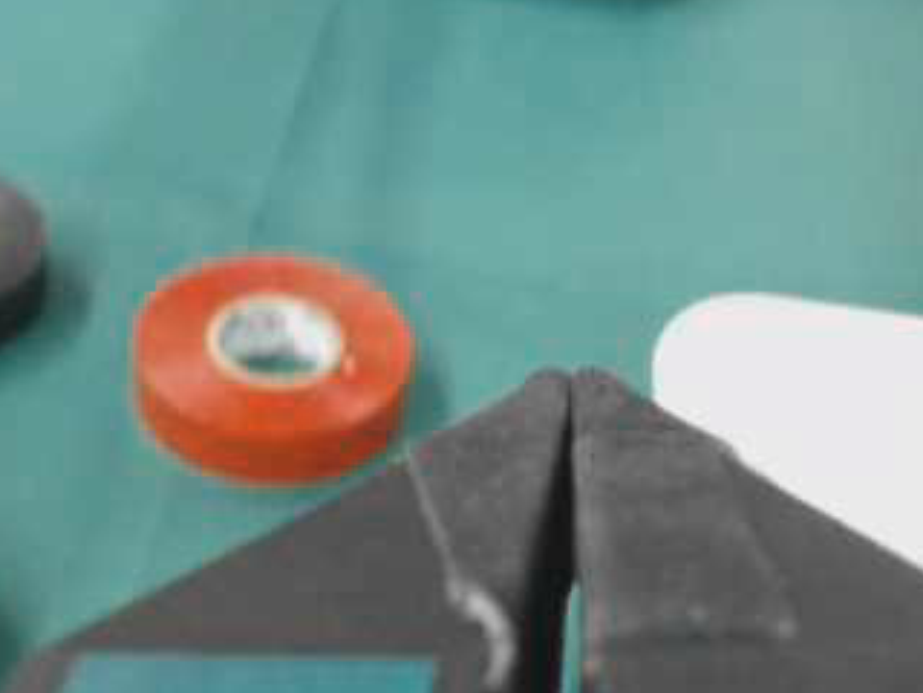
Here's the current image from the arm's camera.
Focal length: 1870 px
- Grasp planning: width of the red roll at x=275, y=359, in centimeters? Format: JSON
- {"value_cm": 7.2}
